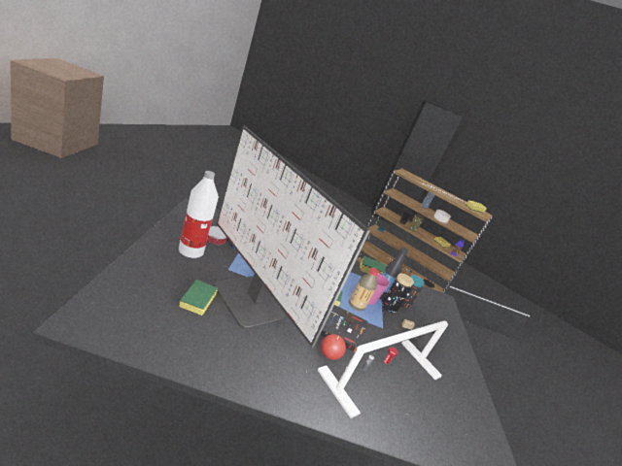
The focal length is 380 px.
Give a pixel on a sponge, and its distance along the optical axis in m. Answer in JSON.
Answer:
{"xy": [198, 297], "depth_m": 1.152}

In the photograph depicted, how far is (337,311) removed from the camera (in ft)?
4.399

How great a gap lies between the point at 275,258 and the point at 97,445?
40.87 inches

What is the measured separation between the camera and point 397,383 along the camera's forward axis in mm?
1168

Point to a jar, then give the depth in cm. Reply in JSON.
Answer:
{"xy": [397, 293], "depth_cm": 143.6}

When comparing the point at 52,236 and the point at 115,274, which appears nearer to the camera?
the point at 115,274

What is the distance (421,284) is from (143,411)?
49.26 inches

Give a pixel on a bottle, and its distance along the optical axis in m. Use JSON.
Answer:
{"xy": [363, 290], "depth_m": 1.378}

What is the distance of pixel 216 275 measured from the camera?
131.4cm

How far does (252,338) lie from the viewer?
1.123 meters

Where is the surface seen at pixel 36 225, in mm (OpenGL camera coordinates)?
(-1664, 44, -2326)

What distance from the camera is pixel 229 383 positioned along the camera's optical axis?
96.6 cm

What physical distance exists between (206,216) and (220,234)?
20.0 cm

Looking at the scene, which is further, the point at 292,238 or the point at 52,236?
the point at 52,236

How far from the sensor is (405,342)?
1338mm

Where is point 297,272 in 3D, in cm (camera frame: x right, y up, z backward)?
(-3.6, -10.8, -104.9)

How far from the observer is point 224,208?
1337 mm

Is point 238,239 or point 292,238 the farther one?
point 238,239

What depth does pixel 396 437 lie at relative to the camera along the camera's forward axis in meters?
1.001

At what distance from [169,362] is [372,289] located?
2.366ft
